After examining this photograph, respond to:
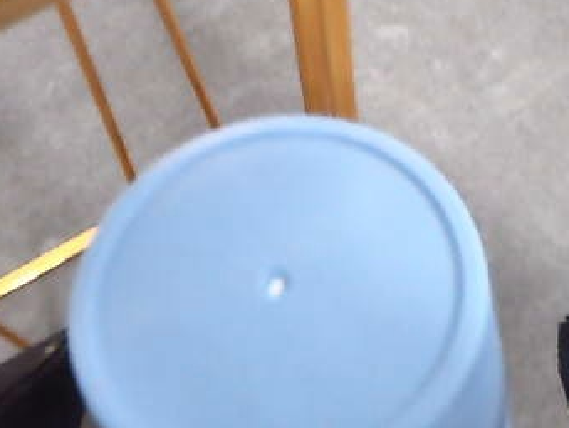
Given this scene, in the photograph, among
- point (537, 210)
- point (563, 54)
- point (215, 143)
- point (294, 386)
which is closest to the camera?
point (294, 386)

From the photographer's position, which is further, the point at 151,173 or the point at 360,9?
the point at 360,9

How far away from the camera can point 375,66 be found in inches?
11.81

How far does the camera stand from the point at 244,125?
0.116 m

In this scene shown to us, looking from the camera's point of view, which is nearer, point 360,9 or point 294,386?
point 294,386

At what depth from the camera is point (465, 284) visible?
3.90 inches

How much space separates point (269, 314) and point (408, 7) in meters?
0.239

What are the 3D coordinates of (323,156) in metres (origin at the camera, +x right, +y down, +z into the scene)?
(0.006, -0.008, 0.111)

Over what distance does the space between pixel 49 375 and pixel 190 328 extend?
1.09 inches

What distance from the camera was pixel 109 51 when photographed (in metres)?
0.321

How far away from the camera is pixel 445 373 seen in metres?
0.094

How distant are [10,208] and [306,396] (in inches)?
8.79

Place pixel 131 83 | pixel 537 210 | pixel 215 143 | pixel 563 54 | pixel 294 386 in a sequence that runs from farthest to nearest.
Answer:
1. pixel 131 83
2. pixel 563 54
3. pixel 537 210
4. pixel 215 143
5. pixel 294 386

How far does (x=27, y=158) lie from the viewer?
0.300 metres

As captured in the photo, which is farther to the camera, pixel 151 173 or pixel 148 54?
pixel 148 54

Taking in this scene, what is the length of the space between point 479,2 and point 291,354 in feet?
0.810

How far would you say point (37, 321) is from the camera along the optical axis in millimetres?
269

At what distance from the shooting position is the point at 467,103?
286 millimetres

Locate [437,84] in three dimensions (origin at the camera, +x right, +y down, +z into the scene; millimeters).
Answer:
(59, -50, 291)

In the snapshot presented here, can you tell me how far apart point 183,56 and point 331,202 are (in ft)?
0.705

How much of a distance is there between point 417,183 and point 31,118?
9.34 inches

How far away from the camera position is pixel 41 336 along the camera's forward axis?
10.50 inches

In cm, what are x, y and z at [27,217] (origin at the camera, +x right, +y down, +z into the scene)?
(-9.5, 0.1, 28.8)
